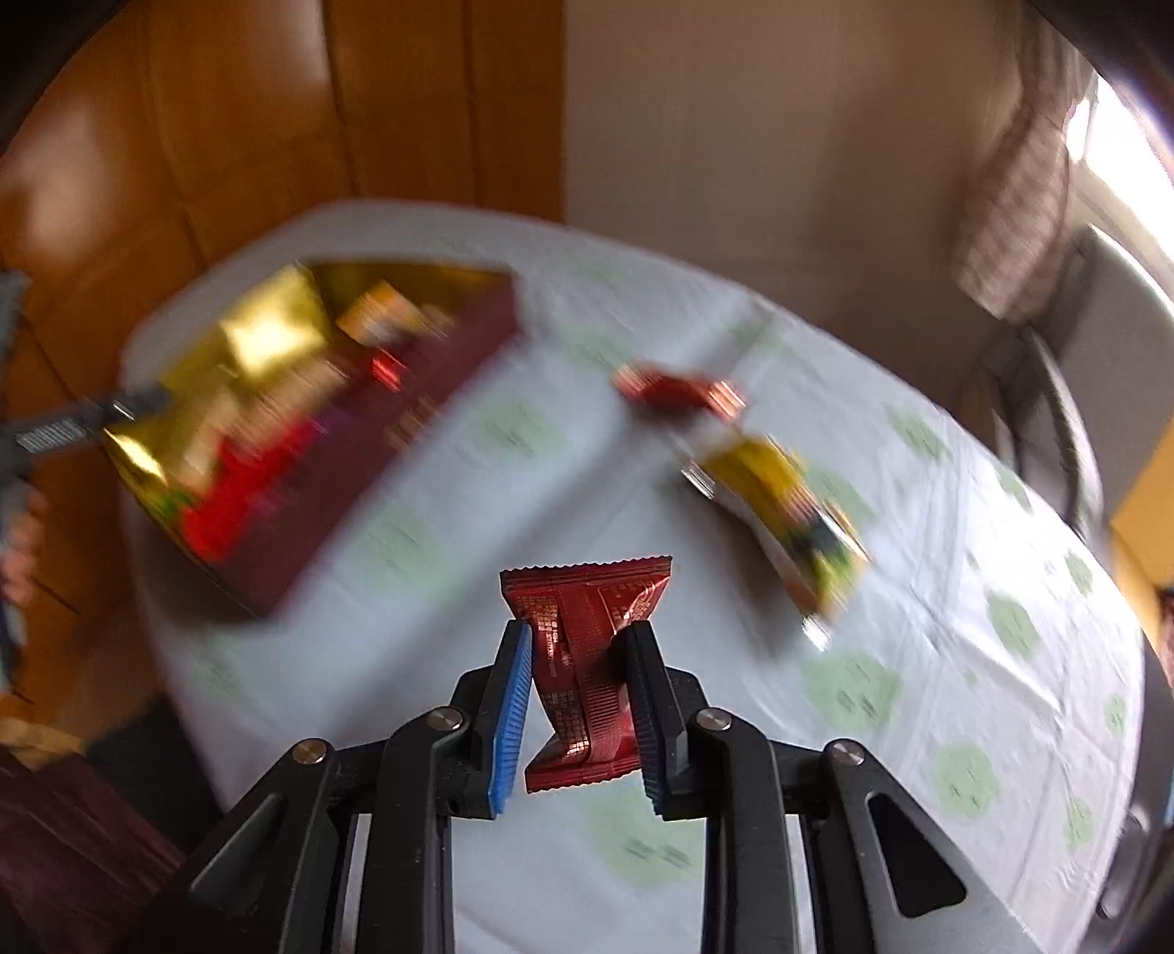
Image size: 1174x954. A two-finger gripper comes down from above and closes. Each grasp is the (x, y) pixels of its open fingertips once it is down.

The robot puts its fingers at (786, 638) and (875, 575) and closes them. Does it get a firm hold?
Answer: No

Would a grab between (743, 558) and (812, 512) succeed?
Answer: Yes

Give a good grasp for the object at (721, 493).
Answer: [[708, 539], [808, 478]]

